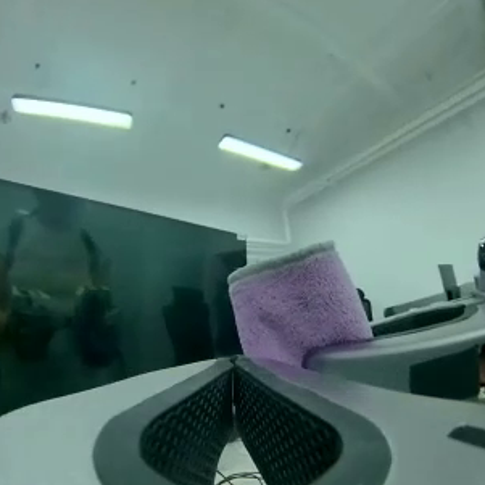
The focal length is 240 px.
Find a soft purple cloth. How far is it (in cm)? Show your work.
Location: (298, 303)
Edges: (237, 327), (354, 290)
Size in the image = √((354 - 237)² + (327 - 290)²) = 123 px
Real size ≈ 6.5 cm
Depth = focal length · real size / size in the image = 240 · 6.5 / 123 = 12.7 cm
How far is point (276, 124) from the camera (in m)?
3.119
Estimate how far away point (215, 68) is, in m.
2.293
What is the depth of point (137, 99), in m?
2.540
